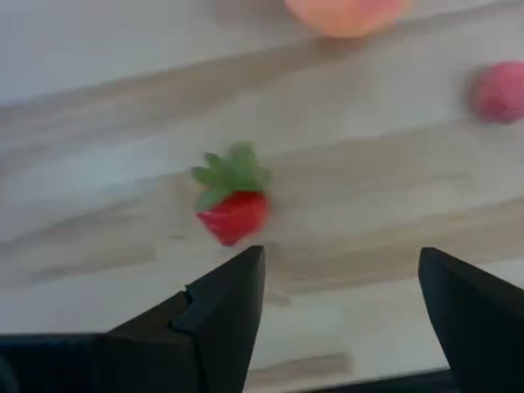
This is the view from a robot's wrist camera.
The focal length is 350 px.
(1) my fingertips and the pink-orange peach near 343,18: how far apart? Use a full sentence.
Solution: The Euclidean distance from the gripper fingertips to the pink-orange peach near 343,18 is 9.4 centimeters.
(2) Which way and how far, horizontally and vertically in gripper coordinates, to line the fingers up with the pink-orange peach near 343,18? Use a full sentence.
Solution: The sideways and vertical offset from the gripper's axis to the pink-orange peach near 343,18 is 0.2 centimeters to the right and 7.5 centimeters up.
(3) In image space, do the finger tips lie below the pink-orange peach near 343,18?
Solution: Yes.
